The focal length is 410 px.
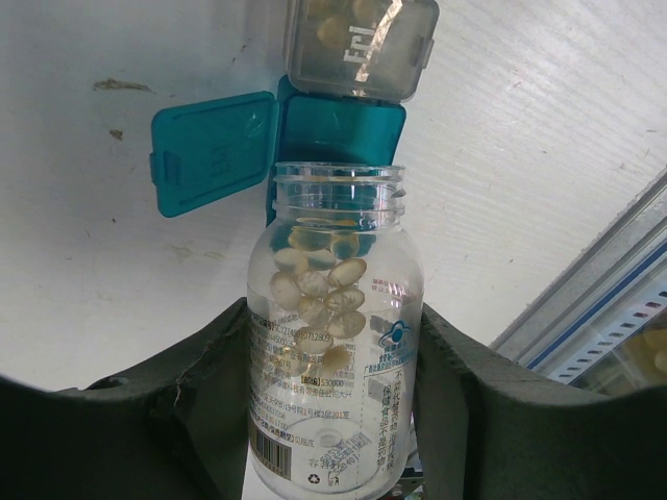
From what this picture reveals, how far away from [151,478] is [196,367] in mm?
22

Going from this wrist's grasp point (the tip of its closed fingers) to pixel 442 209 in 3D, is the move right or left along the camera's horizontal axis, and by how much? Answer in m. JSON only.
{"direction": "right", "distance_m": 0.049}

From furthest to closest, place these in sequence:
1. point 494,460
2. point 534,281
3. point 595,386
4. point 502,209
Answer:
1. point 595,386
2. point 534,281
3. point 502,209
4. point 494,460

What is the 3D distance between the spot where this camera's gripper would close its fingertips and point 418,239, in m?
0.063

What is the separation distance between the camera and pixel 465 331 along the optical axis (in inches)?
9.97

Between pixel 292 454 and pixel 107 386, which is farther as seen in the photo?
pixel 292 454

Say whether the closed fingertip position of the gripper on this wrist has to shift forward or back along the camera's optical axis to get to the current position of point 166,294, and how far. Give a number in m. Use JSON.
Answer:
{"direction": "forward", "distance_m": 0.033}

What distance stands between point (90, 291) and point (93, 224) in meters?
0.036

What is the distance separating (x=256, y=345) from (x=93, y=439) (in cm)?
5.9

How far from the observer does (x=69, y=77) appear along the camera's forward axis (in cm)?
11.9

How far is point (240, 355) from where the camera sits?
110 mm

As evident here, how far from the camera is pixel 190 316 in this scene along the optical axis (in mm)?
194

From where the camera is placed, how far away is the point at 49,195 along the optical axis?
141 millimetres

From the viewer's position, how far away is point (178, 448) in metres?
0.069

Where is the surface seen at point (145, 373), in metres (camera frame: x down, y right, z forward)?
(0.023, -0.036, 0.077)

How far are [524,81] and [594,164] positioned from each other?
0.063 m

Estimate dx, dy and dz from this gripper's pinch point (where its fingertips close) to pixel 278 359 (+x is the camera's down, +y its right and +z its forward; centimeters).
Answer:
(0.8, -1.4, -4.7)

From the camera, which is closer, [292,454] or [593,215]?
[292,454]

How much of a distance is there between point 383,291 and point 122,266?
0.120m

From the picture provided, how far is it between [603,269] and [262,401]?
0.232 meters

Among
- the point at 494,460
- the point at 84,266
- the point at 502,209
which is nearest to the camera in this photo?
the point at 494,460

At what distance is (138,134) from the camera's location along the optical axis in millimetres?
134

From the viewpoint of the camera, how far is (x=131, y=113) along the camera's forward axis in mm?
129

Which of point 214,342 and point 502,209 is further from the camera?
point 502,209

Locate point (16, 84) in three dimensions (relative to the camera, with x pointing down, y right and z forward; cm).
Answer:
(-4.9, -9.3, 11.8)

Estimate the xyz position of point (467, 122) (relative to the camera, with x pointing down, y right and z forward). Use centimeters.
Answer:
(-5.1, 5.1, 15.7)

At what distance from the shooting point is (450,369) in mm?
85
